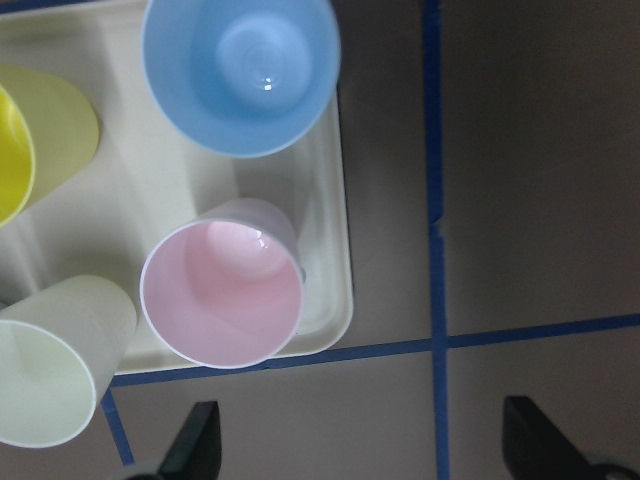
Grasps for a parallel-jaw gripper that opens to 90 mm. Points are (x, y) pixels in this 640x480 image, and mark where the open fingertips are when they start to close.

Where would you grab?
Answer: [[145, 248], [309, 308]]

